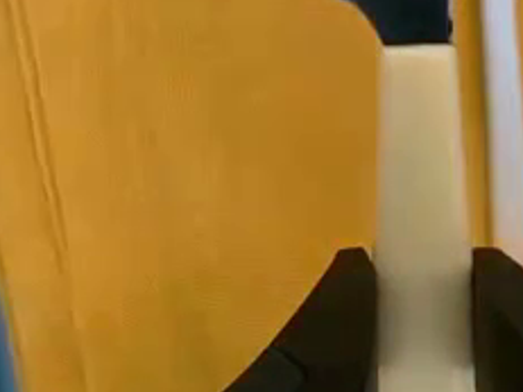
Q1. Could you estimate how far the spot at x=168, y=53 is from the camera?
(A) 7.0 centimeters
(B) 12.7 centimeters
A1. B

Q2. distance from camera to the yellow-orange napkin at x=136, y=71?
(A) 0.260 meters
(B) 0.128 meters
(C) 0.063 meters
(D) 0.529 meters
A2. B

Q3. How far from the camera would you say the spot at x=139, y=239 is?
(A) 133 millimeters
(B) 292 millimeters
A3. A

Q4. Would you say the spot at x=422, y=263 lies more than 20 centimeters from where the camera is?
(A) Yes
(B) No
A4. B

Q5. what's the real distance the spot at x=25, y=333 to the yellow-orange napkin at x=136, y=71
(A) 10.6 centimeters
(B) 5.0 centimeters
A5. B

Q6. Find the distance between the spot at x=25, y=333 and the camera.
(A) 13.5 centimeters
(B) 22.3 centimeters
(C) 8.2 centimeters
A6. A

